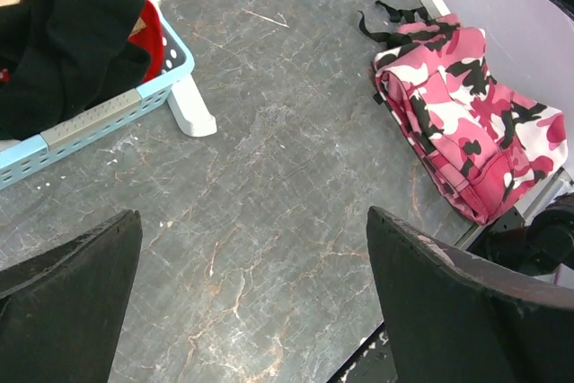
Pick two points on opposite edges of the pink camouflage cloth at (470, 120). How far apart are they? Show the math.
Real span ≈ 29.8 cm
Opposite edges: (399, 46), (533, 186)
Apparent span = √((533 - 399)² + (186 - 46)²) = 194 px
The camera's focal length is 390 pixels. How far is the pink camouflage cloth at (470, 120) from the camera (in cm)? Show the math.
Distance from the camera = focal length × real span / apparent span = 390 × 29.8 / 194 = 59.9 cm
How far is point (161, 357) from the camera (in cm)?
32.3
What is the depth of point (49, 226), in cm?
32.4
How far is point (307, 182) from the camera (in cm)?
45.1
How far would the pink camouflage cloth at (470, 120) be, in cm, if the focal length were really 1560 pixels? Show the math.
Distance from the camera = focal length × real span / apparent span = 1560 × 29.8 / 194 = 239.6 cm
